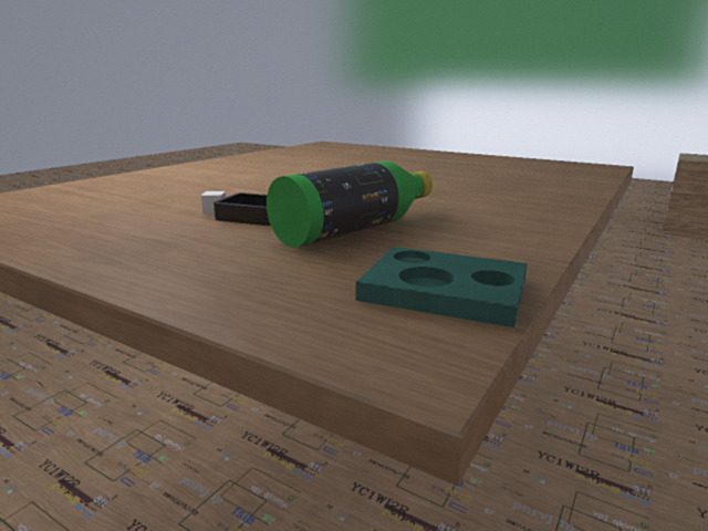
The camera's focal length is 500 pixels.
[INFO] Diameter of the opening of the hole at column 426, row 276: 39 mm
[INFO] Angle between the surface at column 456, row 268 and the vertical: 89 degrees
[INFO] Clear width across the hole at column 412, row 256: 30 mm
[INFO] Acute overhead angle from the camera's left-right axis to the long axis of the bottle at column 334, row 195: 44 degrees
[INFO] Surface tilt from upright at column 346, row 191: 30 degrees
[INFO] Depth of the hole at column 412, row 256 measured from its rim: 6 mm
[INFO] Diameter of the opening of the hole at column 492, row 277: 30 mm
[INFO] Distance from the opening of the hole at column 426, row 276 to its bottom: 9 mm
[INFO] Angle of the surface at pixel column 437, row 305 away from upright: 0 degrees
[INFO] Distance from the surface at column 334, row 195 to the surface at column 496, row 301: 192 mm
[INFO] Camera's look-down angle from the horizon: 20 degrees
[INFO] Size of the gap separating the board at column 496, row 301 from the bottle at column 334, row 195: 64 mm
